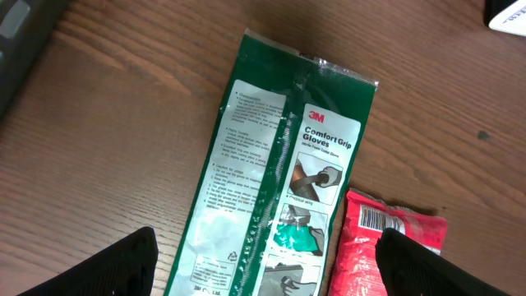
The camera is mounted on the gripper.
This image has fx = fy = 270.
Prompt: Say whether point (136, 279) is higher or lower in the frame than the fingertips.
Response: Lower

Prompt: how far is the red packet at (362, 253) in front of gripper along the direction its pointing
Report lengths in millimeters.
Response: 102 millimeters

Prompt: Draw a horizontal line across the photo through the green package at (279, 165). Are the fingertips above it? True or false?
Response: False

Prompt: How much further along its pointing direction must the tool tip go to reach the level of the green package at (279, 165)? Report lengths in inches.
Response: 5.5 inches

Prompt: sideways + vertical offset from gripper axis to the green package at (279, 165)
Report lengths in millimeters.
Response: Right 14 millimeters; down 47 millimeters

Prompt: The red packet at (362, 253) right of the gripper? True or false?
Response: True

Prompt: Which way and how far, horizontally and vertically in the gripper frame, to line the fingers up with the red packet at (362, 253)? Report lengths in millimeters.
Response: Right 87 millimeters; down 116 millimeters

